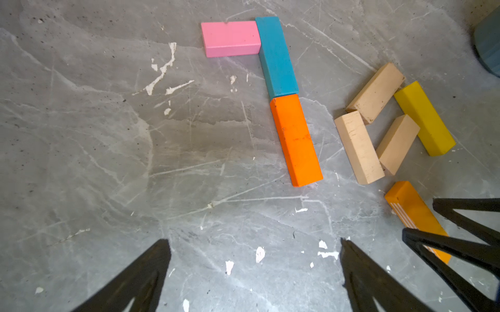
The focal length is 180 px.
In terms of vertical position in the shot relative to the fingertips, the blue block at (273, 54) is further up.
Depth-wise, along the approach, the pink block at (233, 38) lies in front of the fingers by 152mm.
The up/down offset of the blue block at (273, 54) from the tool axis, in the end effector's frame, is 90mm up.
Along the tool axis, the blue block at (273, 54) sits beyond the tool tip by 153mm.
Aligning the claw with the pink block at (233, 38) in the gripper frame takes 19mm left and 104mm up.
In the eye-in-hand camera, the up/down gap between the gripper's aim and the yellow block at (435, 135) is 5mm up.
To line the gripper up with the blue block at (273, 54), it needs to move 24mm right.
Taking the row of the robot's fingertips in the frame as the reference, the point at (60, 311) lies below it.
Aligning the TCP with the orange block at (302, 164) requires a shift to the right.
